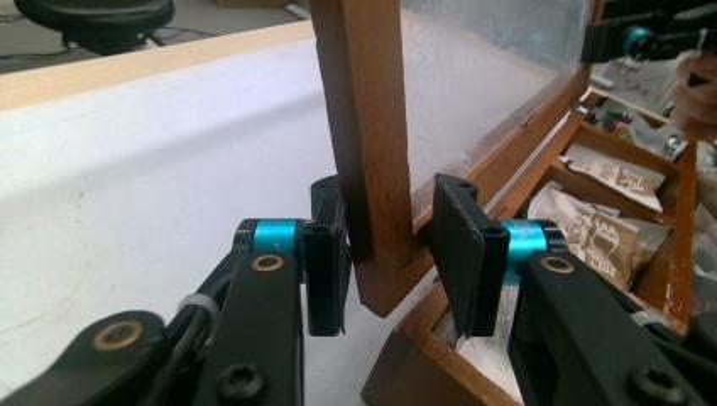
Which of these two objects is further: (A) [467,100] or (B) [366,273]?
(A) [467,100]

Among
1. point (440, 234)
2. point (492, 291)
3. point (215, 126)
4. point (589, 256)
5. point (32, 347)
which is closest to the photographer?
point (492, 291)

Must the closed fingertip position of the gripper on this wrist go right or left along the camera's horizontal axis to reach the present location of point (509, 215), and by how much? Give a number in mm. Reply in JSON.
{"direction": "right", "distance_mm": 46}

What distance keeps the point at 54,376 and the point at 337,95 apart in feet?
0.211

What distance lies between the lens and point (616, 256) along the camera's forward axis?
15.0cm

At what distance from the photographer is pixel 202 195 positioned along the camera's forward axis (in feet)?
0.625

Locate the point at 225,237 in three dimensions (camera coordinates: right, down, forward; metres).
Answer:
(-0.063, 0.016, 0.174)

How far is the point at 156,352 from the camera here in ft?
0.172

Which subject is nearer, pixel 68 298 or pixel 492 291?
pixel 492 291

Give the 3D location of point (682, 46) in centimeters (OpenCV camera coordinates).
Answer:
(18.6, -9.0, 21.0)

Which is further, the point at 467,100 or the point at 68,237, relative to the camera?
the point at 68,237

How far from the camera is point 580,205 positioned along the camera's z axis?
16.7cm

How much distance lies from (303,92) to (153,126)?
113 mm

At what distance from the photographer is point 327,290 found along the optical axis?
8.0cm

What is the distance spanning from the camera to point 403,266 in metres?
0.098

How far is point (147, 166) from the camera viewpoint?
19.9 centimetres

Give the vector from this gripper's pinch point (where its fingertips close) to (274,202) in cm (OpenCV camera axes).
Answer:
(-5.4, -0.8, 8.3)

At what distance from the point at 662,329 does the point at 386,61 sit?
0.071 meters

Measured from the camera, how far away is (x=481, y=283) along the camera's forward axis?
0.077 meters

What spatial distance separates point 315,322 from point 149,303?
0.096 metres

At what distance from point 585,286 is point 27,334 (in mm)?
172

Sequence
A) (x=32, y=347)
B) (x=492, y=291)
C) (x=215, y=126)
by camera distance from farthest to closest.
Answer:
1. (x=215, y=126)
2. (x=32, y=347)
3. (x=492, y=291)

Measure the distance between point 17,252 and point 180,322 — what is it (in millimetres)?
140

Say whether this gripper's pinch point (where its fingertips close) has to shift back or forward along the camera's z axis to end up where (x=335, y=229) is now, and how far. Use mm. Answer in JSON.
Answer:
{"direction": "back", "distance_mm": 37}

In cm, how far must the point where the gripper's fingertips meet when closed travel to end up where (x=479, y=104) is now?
6.8

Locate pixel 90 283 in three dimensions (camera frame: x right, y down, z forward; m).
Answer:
(-0.107, 0.032, 0.145)

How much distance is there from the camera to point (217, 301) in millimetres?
67
